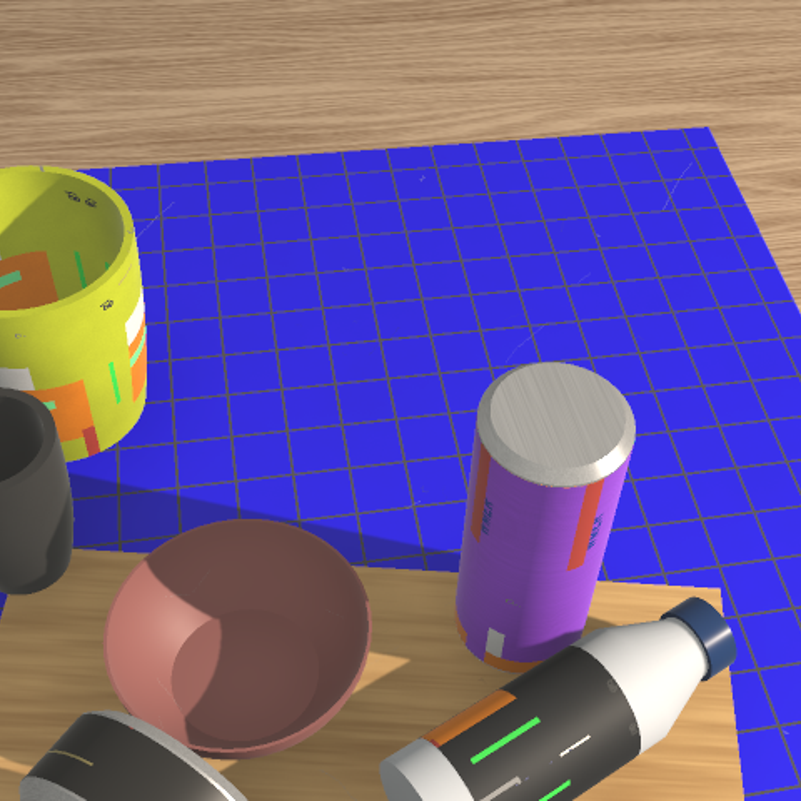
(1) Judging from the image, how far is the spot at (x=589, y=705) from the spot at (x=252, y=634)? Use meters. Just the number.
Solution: 0.141
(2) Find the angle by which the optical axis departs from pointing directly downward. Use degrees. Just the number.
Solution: 40
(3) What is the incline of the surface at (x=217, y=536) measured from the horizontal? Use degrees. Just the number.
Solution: 77
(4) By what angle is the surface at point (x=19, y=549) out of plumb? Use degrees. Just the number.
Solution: 4
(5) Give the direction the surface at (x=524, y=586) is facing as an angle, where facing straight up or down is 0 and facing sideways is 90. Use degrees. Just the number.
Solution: 90
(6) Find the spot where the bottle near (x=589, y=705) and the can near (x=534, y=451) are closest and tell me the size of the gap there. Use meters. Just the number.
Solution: 0.004
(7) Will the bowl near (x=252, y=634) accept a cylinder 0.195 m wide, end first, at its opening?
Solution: No
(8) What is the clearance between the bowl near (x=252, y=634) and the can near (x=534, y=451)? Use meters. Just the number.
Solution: 0.036
